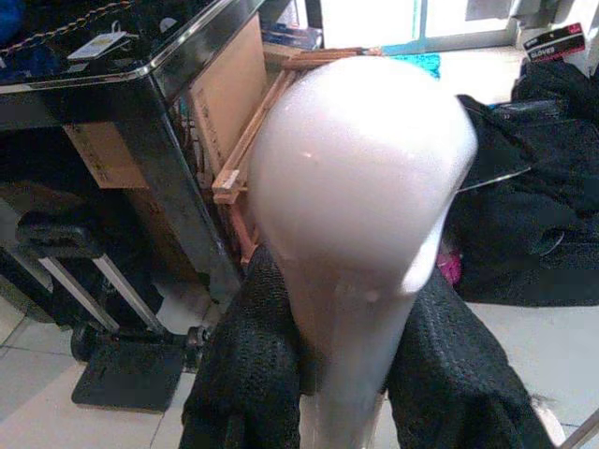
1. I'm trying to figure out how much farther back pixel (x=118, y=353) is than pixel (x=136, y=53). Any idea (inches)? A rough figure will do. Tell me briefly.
Estimated 16 inches.
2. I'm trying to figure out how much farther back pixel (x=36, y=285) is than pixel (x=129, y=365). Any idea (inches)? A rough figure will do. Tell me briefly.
Estimated 6 inches.
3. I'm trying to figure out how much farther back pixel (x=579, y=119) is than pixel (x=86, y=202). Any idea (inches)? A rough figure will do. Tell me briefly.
Estimated 6 inches.
